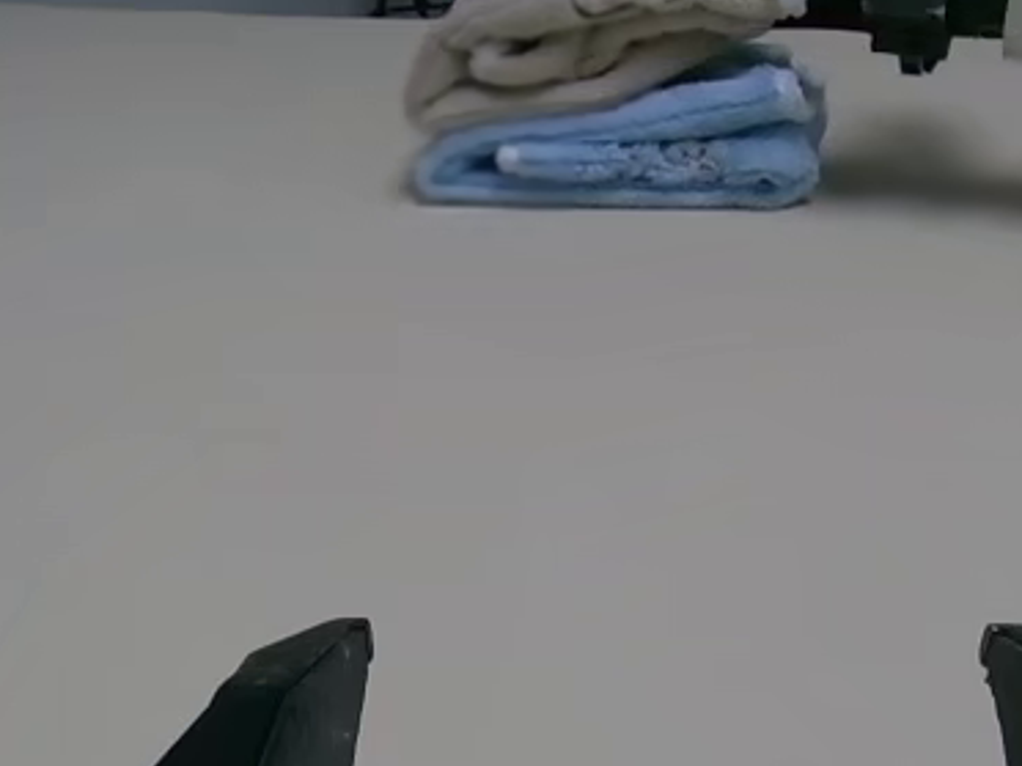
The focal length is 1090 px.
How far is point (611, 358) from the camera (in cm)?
37.5
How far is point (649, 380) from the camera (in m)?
0.361
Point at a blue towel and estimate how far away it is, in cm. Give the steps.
Position in the image: (729, 135)
Edge pixels: (471, 127), (822, 127)
Size in pixels = 822 − 471 = 351 px
Physical size ≈ 15.5 cm
Depth = focal length × physical size / size in pixels = 1090 × 15.5 / 351 = 48.1 cm
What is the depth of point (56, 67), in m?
0.810
